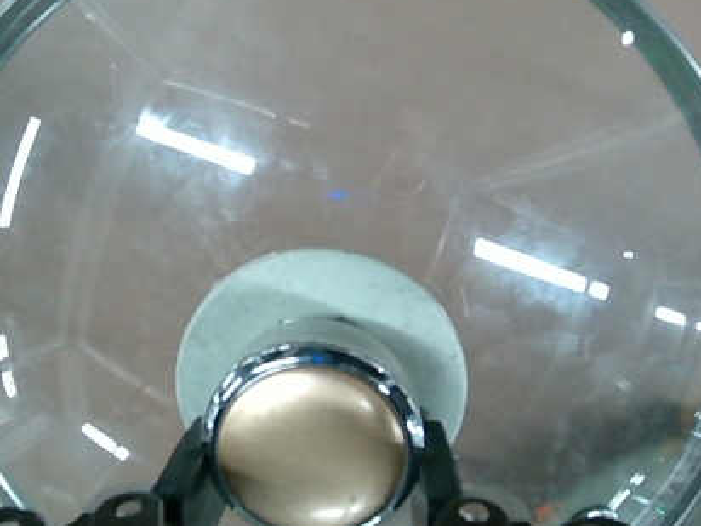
lens-to-point column 29, row 475 distance (centimeters)	21.6
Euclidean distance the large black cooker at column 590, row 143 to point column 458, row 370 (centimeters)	Can't see any large black cooker.
copper knob visible	Yes.
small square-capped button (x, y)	Not visible.
